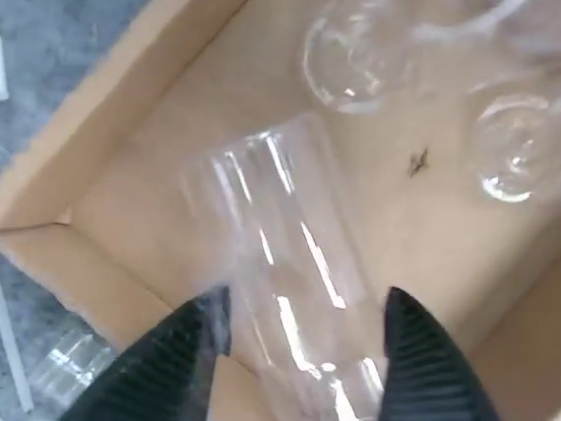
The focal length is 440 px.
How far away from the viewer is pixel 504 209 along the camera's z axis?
15.7cm

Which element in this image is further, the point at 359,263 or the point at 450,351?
the point at 359,263

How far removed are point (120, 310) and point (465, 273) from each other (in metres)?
0.115

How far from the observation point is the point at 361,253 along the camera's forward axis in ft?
0.495

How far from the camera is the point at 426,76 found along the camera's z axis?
0.148 m

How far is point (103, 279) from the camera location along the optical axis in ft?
0.409

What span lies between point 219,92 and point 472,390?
0.106 m

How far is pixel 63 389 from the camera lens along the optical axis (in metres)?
0.141

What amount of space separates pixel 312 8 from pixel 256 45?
0.84 inches

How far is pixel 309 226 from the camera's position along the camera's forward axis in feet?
0.483

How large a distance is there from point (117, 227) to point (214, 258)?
32 mm

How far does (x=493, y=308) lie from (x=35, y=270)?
5.76 inches

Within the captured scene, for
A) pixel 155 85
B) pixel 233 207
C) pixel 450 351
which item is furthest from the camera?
pixel 233 207

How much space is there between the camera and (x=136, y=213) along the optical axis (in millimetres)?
139

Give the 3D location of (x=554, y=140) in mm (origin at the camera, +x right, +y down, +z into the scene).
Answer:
(95, -24, 156)

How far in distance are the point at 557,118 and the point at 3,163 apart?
0.180 metres

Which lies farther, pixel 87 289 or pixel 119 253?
pixel 119 253

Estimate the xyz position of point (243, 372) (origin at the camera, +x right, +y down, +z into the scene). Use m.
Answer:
(-0.011, 0.050, 0.136)

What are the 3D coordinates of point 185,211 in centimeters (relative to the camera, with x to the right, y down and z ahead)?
(-3.0, 0.0, 14.1)

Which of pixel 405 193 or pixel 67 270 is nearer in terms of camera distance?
pixel 67 270

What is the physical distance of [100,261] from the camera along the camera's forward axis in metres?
0.133

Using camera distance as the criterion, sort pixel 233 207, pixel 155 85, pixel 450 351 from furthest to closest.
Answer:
pixel 233 207 → pixel 155 85 → pixel 450 351

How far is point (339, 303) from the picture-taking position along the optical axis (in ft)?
0.452
